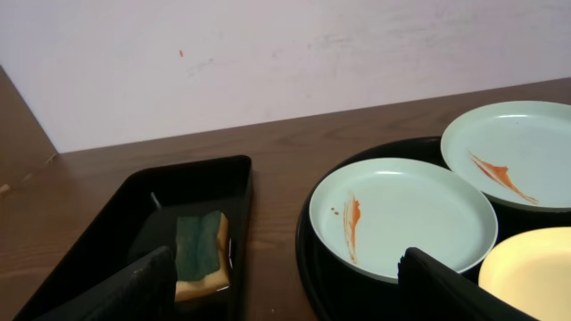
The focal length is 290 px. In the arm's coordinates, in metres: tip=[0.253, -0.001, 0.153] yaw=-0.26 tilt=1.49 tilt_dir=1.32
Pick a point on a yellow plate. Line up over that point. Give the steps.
Yellow plate: pixel (531, 271)
Going straight down, the gripper lands: below the picture
Error right in the picture ≈ 0.185 m
Error up in the picture ≈ 0.095 m
Picture right, in the arm's axes = (cos(yaw), sin(yaw)) = (cos(-0.26), sin(-0.26)) = (0.966, -0.257)
Picture up, in the arm's axes = (-sin(yaw), cos(yaw)) = (0.257, 0.966)
Move = error right · picture right + error up · picture up = 0.185 · (0.966, -0.257) + 0.095 · (0.257, 0.966) = (0.203, 0.044) m
New position = tip + move = (0.253, -0.001) + (0.203, 0.044) = (0.456, 0.043) m
Length of the move = √(0.203² + 0.044²) = 0.208 m
Lined up before moving (within 0.02 m)? 0.208 ≥ 0.02, so no
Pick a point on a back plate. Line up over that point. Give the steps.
Back plate: pixel (517, 152)
Going straight down, the gripper lands: below the picture
Error right in the picture ≈ 0.271 m
Error up in the picture ≈ 0.249 m
Picture right, in the arm's axes = (cos(yaw), sin(yaw)) = (cos(-0.26), sin(-0.26)) = (0.966, -0.257)
Picture up, in the arm's axes = (-sin(yaw), cos(yaw)) = (0.257, 0.966)
Move = error right · picture right + error up · picture up = 0.271 · (0.966, -0.257) + 0.249 · (0.257, 0.966) = (0.326, 0.171) m
New position = tip + move = (0.253, -0.001) + (0.326, 0.171) = (0.579, 0.170) m
Length of the move = √(0.326² + 0.171²) = 0.368 m
Lined up before moving (within 0.02 m)? 0.368 ≥ 0.02, so no
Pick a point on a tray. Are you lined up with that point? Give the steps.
Tray: pixel (312, 268)
Going straight down, the gripper lands: below the picture
Error right in the picture ≈ 0.002 m
Error up in the picture ≈ 0.124 m
Picture right, in the arm's axes = (cos(yaw), sin(yaw)) = (cos(-0.26), sin(-0.26)) = (0.966, -0.257)
Picture up, in the arm's axes = (-sin(yaw), cos(yaw)) = (0.257, 0.966)
Move = error right · picture right + error up · picture up = 0.002 · (0.966, -0.257) + 0.124 · (0.257, 0.966) = (0.034, 0.119) m
New position = tip + move = (0.253, -0.001) + (0.034, 0.119) = (0.287, 0.118) m
Length of the move = √(0.034² + 0.119²) = 0.124 m
Lined up (within 0.02 m)? 0.124 ≥ 0.02, so no
